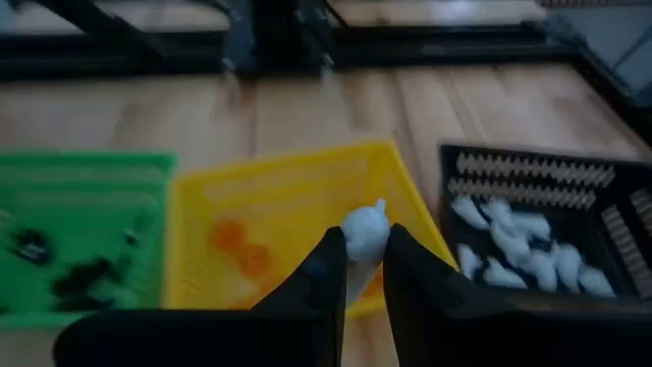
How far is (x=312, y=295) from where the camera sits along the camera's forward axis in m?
0.06

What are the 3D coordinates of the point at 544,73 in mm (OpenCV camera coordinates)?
(266, -136, 402)

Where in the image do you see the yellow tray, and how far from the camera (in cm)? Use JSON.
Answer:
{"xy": [276, 218], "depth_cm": 26.0}

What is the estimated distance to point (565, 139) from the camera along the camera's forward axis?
33.2cm

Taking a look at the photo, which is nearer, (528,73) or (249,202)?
(249,202)

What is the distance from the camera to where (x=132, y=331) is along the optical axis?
3.5cm

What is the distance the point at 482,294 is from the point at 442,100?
33.5 cm

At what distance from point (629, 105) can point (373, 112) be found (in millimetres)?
266

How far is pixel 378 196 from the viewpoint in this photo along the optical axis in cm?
25.5

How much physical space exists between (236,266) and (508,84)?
36.3cm

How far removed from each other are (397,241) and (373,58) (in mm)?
340

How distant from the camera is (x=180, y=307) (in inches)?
6.65

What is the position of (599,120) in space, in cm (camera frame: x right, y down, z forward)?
(29.2, -6.9, 35.1)

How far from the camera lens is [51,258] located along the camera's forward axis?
0.23 meters

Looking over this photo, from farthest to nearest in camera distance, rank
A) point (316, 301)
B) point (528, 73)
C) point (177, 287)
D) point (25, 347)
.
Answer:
point (528, 73)
point (25, 347)
point (177, 287)
point (316, 301)

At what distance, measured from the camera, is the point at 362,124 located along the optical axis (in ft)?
1.10

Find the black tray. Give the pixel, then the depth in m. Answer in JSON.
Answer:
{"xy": [530, 218], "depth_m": 0.262}

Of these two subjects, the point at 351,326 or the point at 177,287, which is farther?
the point at 351,326

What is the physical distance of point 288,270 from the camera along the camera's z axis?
9.26 inches

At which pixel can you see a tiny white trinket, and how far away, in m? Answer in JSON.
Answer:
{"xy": [364, 233], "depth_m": 0.097}
